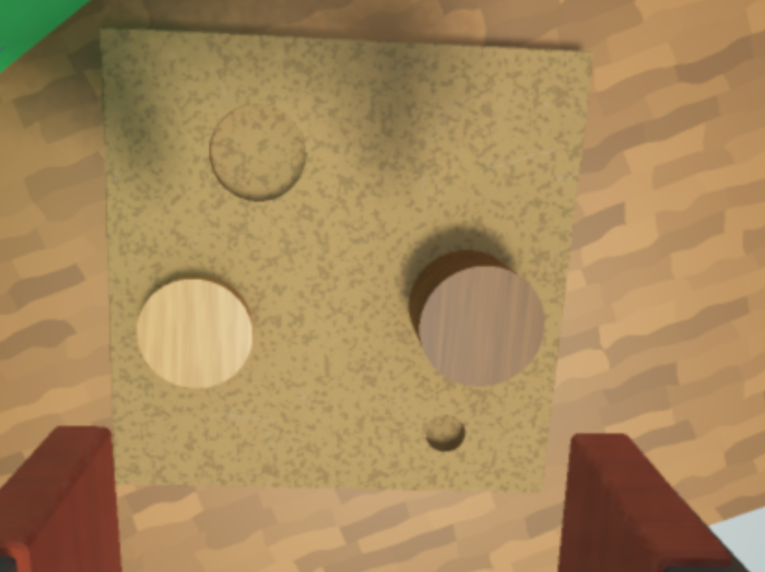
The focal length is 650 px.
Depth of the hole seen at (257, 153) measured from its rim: 0.5 cm
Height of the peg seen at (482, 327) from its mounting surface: 2.6 cm
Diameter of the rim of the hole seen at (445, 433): 1.6 cm
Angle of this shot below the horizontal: 74 deg
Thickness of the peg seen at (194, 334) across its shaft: 4.1 cm
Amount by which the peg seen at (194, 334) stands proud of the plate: 0.6 cm
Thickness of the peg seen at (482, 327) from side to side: 4.2 cm
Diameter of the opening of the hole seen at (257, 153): 3.4 cm
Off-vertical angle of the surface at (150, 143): 90 deg
